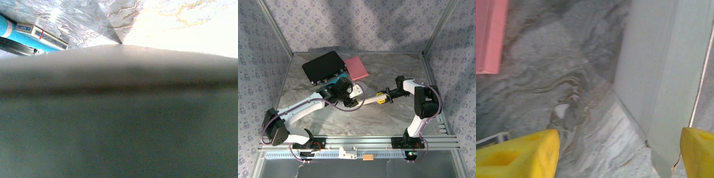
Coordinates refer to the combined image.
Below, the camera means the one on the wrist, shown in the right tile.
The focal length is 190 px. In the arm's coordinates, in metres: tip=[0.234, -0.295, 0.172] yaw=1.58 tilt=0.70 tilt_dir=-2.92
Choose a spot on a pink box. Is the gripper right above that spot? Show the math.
Pink box: at (481, 30)
Where the gripper would land: (639, 123)
Offset right in the image ≈ -0.226 m
Offset up in the image ≈ 0.131 m
Image right, in the arm's axes = (cos(yaw), sin(yaw)) = (cos(1.58), sin(1.58)) = (-0.009, 1.000)
Image up, in the arm's axes = (-sin(yaw), cos(yaw)) = (-1.000, -0.009)
Move = offset right × image right + offset up × image up = -0.226 × (-0.009, 1.000) + 0.131 × (-1.000, -0.009) = (-0.129, -0.227) m
New position = tip + move = (0.234, -0.295) + (-0.129, -0.227) = (0.105, -0.522) m
Distance to move = √((-0.129)² + (-0.227)²) = 0.261 m
Lined up (within 0.02 m)? 0.261 ≥ 0.02, so no
